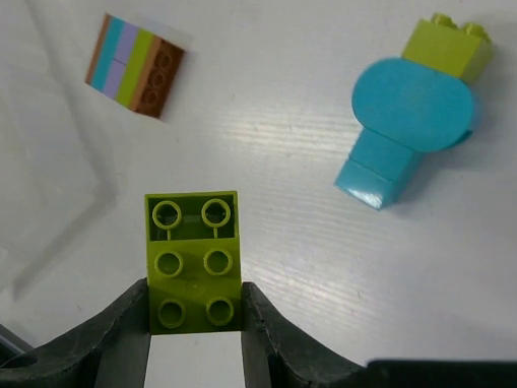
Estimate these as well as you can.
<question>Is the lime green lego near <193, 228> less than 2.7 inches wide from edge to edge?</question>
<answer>Yes</answer>
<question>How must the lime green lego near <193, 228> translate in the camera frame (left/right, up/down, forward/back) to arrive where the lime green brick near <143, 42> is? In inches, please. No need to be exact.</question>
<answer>left: 2, up: 6, forward: 7</answer>
